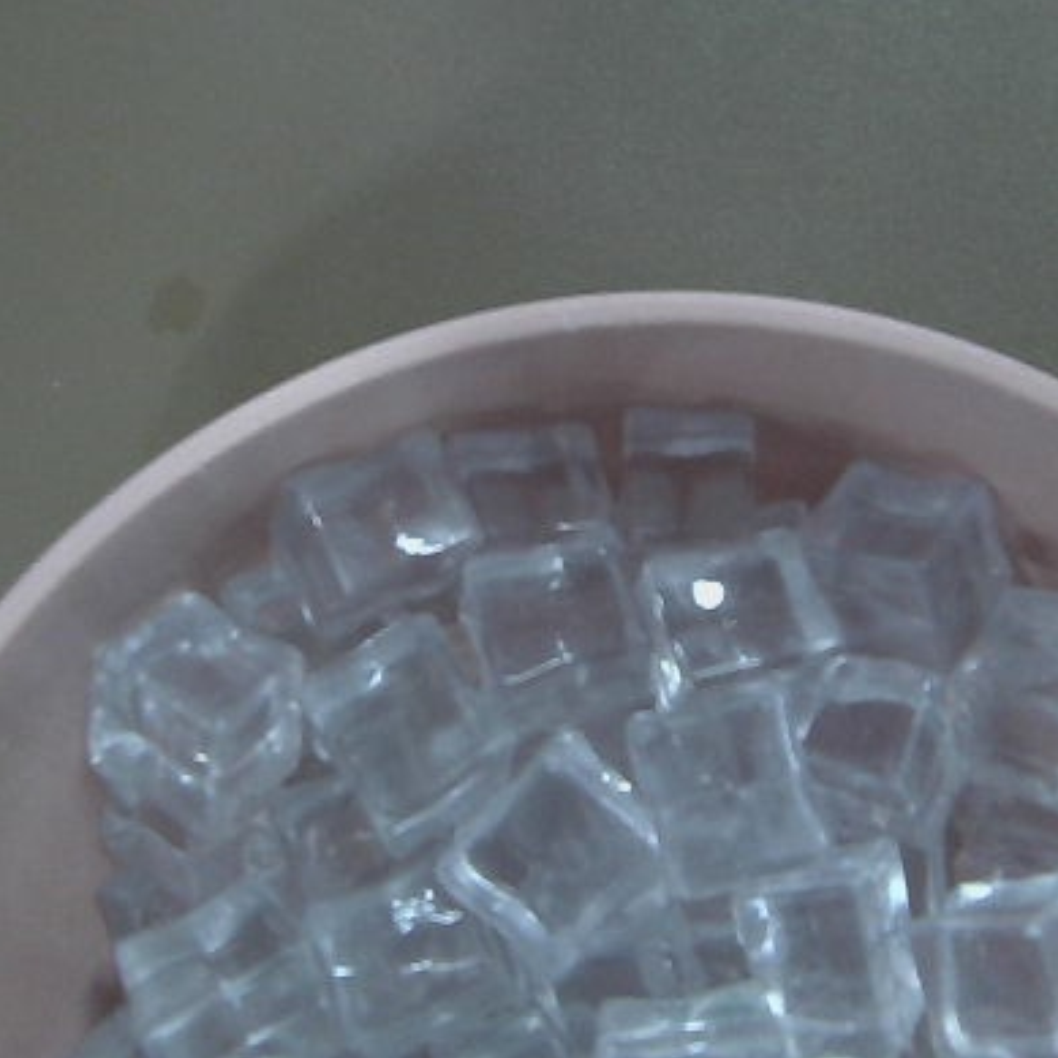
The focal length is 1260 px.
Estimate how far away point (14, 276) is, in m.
0.24
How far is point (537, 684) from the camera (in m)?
0.18
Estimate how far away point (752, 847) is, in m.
0.18
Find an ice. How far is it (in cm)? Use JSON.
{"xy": [909, 558], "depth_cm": 18.2}
